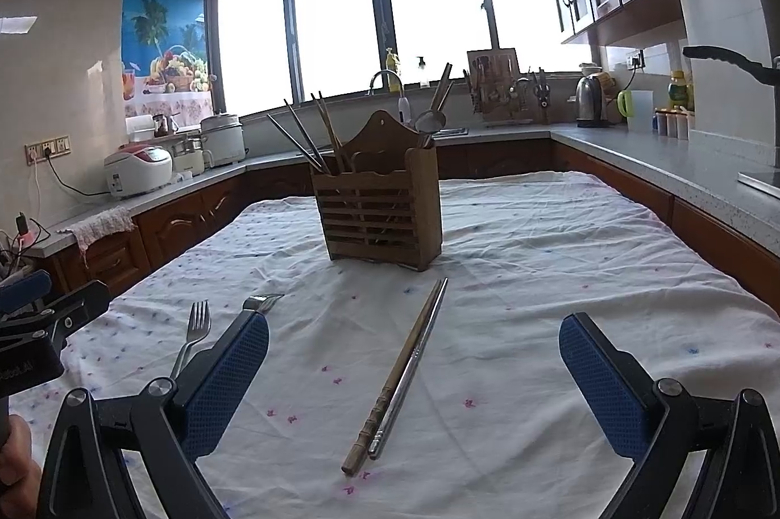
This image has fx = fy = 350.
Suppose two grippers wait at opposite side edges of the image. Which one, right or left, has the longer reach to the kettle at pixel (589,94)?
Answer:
left
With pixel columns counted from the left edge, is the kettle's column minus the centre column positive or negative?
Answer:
positive
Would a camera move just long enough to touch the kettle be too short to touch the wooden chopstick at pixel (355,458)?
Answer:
no
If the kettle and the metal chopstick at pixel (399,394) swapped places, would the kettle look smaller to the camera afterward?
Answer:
no
